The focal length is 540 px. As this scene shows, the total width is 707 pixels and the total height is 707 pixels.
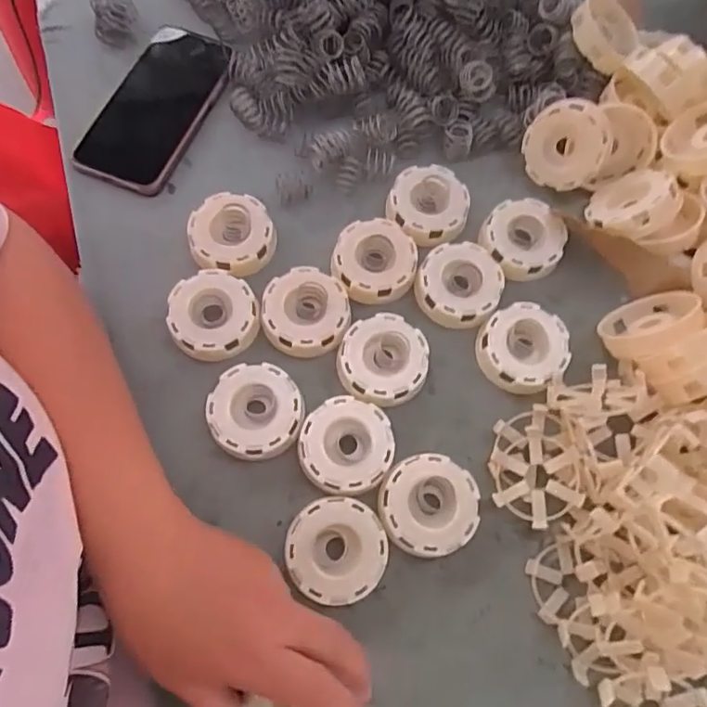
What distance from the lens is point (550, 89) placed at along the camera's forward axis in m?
0.462

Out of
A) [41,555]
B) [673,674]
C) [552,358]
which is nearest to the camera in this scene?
[41,555]

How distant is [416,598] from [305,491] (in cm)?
10.2

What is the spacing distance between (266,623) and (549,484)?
0.670 feet

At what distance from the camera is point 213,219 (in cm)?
42.0

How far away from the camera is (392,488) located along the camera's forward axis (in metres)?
0.362

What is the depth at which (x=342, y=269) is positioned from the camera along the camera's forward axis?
41.4 centimetres

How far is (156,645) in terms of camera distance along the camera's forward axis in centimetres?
27.7

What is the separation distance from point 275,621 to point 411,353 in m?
0.196

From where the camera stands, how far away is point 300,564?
343 mm

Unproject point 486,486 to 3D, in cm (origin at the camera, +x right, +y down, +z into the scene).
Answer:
(9.5, 9.5, 38.4)

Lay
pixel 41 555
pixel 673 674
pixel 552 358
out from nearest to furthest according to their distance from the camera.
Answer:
pixel 41 555
pixel 673 674
pixel 552 358

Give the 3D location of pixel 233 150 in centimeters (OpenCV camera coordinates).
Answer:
(-10.3, -17.4, 46.3)

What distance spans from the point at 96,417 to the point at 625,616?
33.4 centimetres

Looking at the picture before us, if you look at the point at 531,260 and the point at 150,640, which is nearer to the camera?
the point at 150,640

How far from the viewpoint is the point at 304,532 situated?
35.1cm

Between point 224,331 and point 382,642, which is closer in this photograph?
point 382,642

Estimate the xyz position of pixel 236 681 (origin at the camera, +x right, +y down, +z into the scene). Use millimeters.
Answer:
(-60, 167, 274)

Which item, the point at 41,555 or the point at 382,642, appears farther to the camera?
the point at 382,642

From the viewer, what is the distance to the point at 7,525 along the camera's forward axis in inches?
10.28

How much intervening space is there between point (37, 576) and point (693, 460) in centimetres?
39.1

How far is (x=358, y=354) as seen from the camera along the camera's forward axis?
0.390 m

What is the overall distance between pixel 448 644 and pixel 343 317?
233mm
